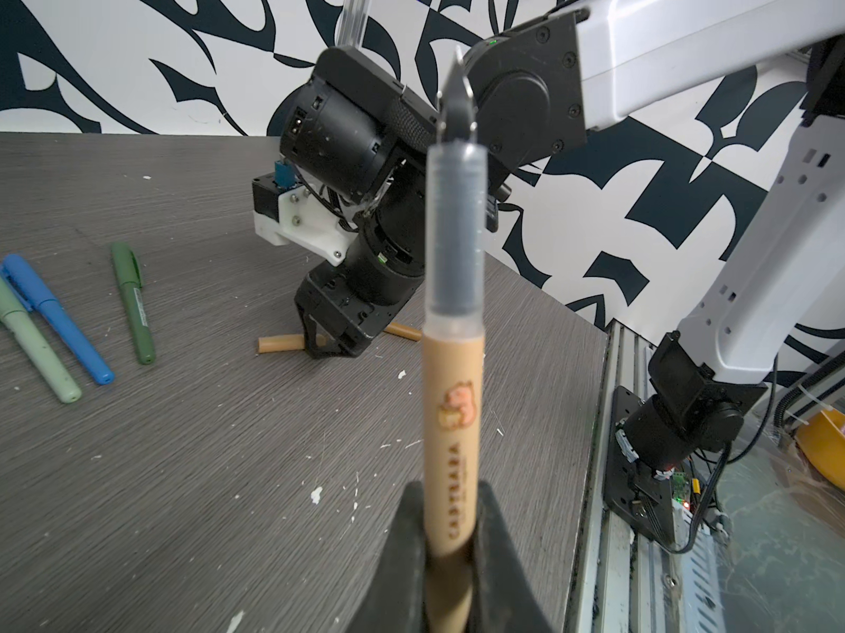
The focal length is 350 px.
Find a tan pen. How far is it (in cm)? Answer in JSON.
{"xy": [457, 159], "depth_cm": 5.5}
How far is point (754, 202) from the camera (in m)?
0.543
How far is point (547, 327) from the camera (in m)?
0.564
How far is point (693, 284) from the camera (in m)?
0.613
